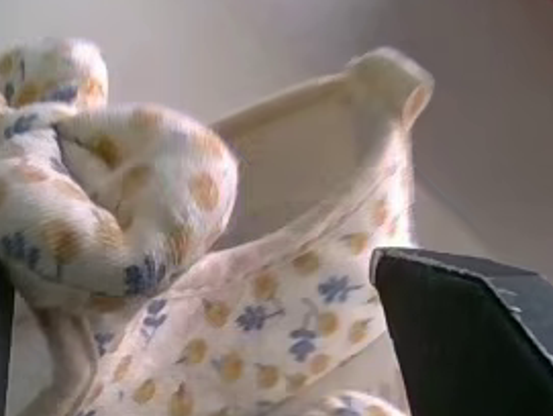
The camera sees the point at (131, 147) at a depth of 0.100 m.
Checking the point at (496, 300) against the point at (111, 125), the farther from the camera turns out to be the point at (111, 125).
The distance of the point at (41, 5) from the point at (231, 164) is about 0.173 m.
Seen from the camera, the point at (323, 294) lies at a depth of 0.155 m.
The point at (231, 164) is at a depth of 0.107 m.
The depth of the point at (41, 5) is 0.253 m.
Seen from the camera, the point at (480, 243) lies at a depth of 0.265 m.
